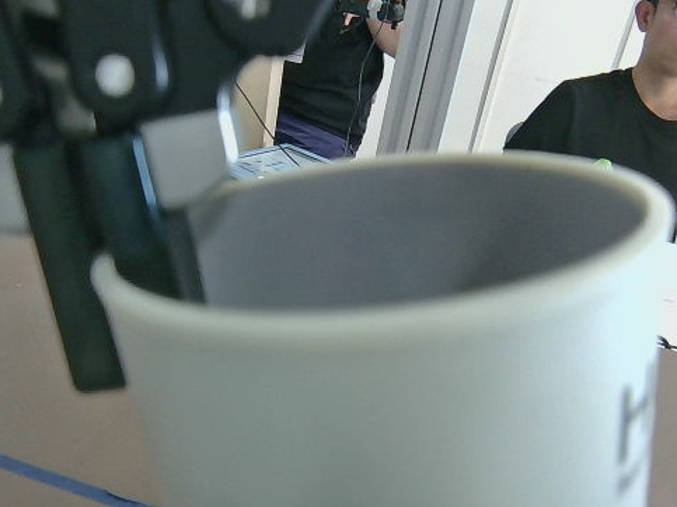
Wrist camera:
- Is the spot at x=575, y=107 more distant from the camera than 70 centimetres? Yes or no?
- yes
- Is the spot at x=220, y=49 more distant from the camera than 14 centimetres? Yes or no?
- no
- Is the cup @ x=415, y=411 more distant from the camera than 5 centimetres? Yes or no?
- yes
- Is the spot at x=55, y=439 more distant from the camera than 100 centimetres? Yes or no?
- no
